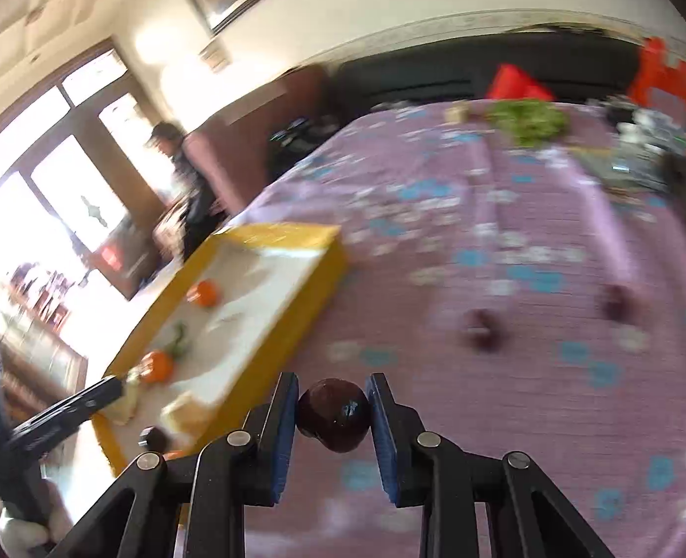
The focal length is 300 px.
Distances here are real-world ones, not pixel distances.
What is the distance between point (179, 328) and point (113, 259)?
3.016 m

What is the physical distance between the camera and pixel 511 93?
745mm

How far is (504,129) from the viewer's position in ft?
1.302

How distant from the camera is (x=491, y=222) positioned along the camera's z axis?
10.54 inches

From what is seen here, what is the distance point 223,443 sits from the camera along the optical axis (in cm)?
6.9

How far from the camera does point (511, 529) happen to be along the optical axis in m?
0.042

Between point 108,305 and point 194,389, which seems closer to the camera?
point 194,389

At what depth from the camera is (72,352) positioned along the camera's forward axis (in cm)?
196.4

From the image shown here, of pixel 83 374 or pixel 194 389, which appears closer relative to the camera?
pixel 194 389

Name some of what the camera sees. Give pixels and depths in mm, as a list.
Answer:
- dark plum-like fruit (333, 420): 95 mm

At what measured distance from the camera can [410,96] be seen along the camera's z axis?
1.266 meters

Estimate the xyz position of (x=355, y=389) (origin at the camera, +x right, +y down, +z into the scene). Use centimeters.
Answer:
(0.5, 4.0, 10.6)

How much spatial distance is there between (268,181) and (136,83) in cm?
255.1

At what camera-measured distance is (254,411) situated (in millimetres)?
89

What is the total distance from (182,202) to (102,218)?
3.011ft

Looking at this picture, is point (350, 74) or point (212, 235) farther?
point (350, 74)

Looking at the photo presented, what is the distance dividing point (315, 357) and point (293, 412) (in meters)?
0.144

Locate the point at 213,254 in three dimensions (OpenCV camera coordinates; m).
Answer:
(-0.187, -0.038, 0.412)
